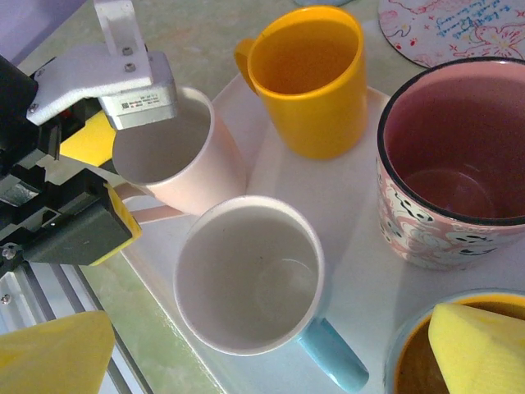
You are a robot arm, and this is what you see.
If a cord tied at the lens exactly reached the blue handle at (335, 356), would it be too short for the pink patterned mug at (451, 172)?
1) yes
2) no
1
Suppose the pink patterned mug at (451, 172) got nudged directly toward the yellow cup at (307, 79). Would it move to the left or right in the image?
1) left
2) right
1
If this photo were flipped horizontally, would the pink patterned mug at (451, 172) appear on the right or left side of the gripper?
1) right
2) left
2
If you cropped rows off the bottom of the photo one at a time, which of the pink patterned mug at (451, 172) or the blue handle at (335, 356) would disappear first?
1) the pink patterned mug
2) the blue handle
2
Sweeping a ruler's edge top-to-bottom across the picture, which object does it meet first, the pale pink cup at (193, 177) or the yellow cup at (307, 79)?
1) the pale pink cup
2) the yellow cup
2
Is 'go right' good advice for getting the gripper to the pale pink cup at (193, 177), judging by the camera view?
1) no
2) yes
1
